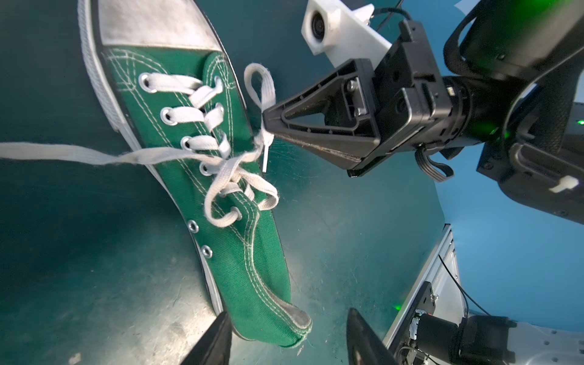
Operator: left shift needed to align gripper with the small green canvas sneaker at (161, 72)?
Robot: yes
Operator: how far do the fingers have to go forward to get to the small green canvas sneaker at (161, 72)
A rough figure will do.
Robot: roughly 3 inches
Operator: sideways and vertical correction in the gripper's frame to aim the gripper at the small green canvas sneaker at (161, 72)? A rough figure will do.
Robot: 3 inches to the left, then 4 inches up
